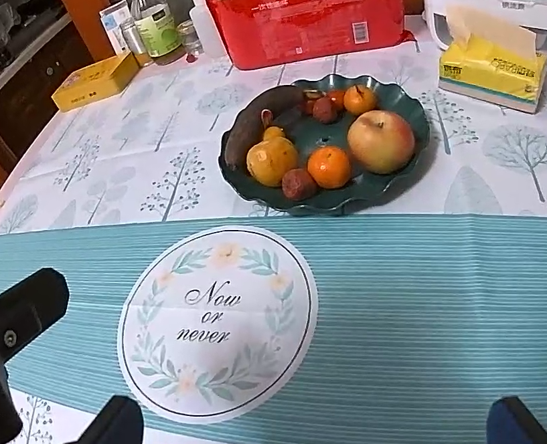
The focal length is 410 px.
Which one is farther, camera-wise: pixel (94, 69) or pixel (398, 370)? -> Ranking pixel (94, 69) and pixel (398, 370) by depth, the farther comes out as pixel (94, 69).
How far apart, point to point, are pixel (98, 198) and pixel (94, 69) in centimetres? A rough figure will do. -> Pixel (98, 198) and pixel (94, 69) are 42 centimetres apart.
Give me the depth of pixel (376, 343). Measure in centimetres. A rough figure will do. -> As far as I can tell, pixel (376, 343) is 31 centimetres from the camera.
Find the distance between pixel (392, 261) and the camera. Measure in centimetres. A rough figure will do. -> The distance from the camera to pixel (392, 261) is 36 centimetres.
